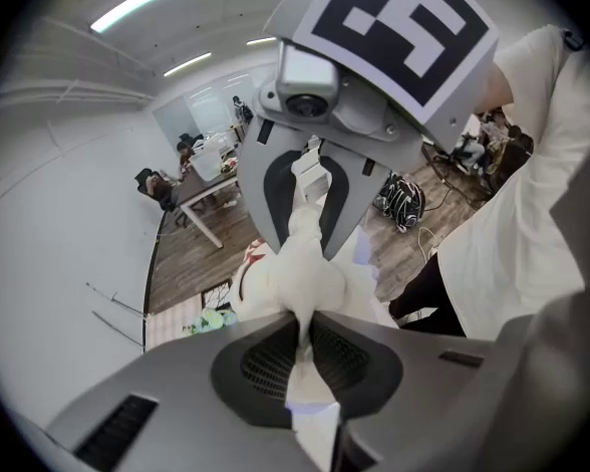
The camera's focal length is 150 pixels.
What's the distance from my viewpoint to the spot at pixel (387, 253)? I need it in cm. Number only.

122.0

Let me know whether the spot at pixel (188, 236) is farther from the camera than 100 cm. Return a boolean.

True

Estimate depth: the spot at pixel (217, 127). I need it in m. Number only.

3.784

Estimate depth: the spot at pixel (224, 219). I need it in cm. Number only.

202.6

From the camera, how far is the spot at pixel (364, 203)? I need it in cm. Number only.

11.5

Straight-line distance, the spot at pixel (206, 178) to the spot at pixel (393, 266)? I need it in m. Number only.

1.837

